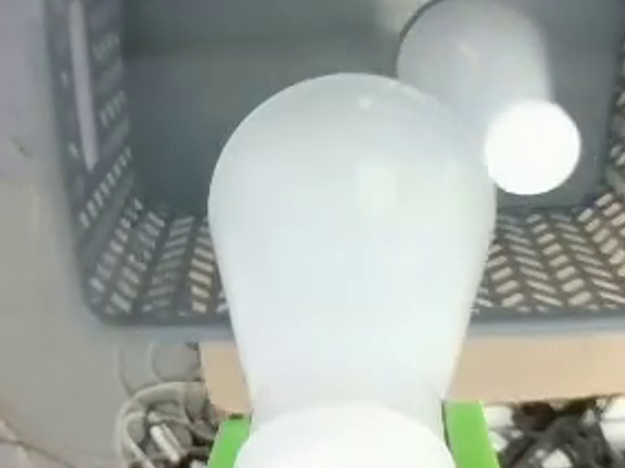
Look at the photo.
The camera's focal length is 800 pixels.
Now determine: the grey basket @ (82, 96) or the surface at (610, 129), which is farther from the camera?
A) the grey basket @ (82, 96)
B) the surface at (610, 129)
B) the surface at (610, 129)
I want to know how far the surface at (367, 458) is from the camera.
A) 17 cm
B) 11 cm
B) 11 cm
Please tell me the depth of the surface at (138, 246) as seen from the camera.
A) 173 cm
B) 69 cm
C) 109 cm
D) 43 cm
D) 43 cm
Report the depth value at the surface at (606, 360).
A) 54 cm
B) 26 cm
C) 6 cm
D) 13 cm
A) 54 cm
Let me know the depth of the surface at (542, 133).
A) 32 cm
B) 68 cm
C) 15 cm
A) 32 cm
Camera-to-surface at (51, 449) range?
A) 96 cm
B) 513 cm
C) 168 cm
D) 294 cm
C) 168 cm
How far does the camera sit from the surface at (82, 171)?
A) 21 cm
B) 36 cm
B) 36 cm
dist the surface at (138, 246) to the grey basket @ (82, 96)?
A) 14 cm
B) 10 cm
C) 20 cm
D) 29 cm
B) 10 cm
